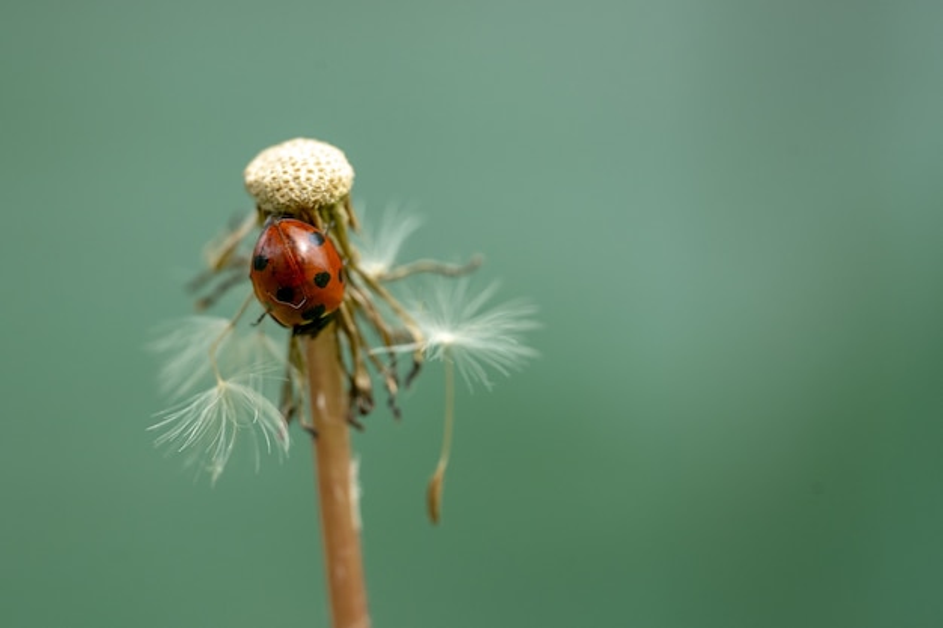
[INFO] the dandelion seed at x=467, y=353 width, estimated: 1 cm
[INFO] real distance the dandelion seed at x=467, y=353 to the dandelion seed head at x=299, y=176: 2 cm
